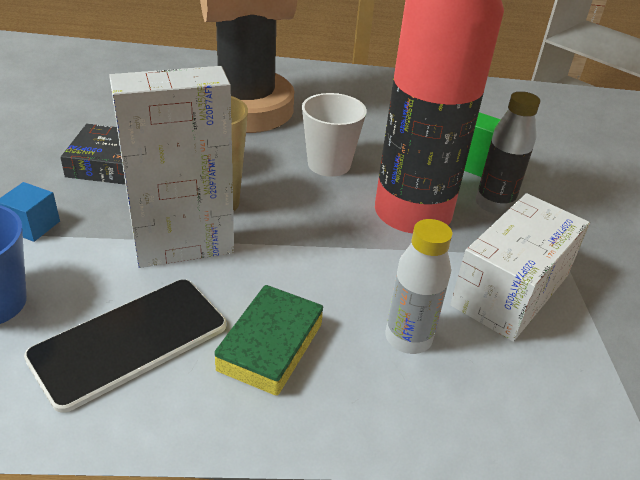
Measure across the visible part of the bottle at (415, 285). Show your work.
Real size: about 4.1 cm
Edges: (395, 280), (445, 292)
Apparent size = sqrt((445 - 395)^2 + (292 - 280)^2) = 51 px
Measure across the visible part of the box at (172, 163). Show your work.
Real size: about 9.3 cm
Edges: (124, 171), (231, 155)
Apparent size = sqrt((231 - 124)^2 + (171 - 155)^2) = 108 px
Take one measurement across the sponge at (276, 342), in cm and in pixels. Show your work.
Real size: about 6.2 cm
Edges: (238, 319), (301, 357)
Apparent size = sqrt((301 - 238)^2 + (357 - 319)^2) = 74 px
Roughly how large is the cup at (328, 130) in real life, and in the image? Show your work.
Real size: about 9.6 cm
Edges: (318, 173), (337, 94)
Apparent size = sqrt((337 - 318)^2 + (173 - 94)^2) = 81 px
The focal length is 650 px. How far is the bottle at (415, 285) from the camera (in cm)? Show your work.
Distance from the camera = focal length * real size / apparent size = 650 * 4.1 / 51 = 52.3 cm
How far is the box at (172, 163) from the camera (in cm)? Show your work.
Distance from the camera = focal length * real size / apparent size = 650 * 9.3 / 108 = 56.0 cm
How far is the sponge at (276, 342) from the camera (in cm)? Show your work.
Distance from the camera = focal length * real size / apparent size = 650 * 6.2 / 74 = 54.5 cm
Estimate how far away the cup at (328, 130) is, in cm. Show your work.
Distance from the camera = focal length * real size / apparent size = 650 * 9.6 / 81 = 77.0 cm
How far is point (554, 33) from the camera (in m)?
1.68
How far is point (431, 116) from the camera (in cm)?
61.1
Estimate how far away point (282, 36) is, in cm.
320.2
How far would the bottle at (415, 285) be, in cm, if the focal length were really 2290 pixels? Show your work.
Distance from the camera = focal length * real size / apparent size = 2290 * 4.1 / 51 = 184.1 cm
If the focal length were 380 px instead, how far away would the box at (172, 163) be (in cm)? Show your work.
Distance from the camera = focal length * real size / apparent size = 380 * 9.3 / 108 = 32.7 cm
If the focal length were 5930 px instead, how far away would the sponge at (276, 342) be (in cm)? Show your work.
Distance from the camera = focal length * real size / apparent size = 5930 * 6.2 / 74 = 496.8 cm
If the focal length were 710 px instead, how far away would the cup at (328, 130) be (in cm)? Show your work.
Distance from the camera = focal length * real size / apparent size = 710 * 9.6 / 81 = 84.1 cm
